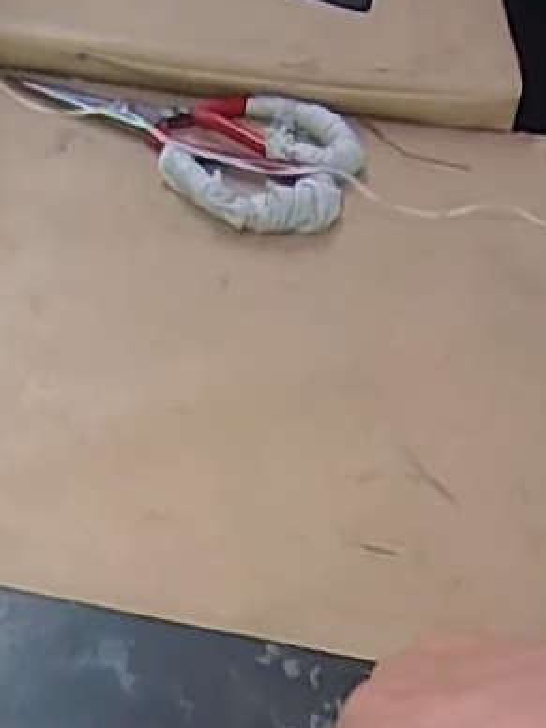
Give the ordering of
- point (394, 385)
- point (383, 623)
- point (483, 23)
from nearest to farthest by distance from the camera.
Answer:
point (383, 623) → point (394, 385) → point (483, 23)

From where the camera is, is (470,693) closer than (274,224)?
Yes

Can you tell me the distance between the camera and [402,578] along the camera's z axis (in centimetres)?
42.9

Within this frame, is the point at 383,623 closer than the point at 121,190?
Yes

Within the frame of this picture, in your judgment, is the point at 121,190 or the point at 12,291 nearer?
the point at 12,291

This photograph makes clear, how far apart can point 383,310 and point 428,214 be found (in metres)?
0.079

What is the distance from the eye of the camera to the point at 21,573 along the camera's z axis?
1.334ft

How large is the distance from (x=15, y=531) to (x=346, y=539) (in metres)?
0.130

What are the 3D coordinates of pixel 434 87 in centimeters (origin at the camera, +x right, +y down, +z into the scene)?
(9.5, -16.2, 61.7)

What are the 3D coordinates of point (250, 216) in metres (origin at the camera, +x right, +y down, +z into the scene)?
(-0.011, -0.076, 0.546)

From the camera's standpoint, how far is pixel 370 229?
0.572 meters

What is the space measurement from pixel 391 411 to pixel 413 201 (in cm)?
15.3

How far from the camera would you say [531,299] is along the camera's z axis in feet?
1.824

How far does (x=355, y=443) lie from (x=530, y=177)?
0.776ft

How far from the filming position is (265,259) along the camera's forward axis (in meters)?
0.548

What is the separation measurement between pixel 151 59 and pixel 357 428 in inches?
10.94

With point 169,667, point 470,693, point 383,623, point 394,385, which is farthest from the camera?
point 394,385

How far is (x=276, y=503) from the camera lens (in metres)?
0.442

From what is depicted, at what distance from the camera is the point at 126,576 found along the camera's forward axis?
1.351 ft

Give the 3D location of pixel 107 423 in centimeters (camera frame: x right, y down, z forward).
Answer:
(-7.2, 2.5, 46.2)

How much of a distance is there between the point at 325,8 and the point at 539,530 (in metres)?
0.361

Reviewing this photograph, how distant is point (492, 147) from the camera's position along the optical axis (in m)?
0.635

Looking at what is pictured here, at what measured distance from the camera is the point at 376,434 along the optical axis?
475 millimetres
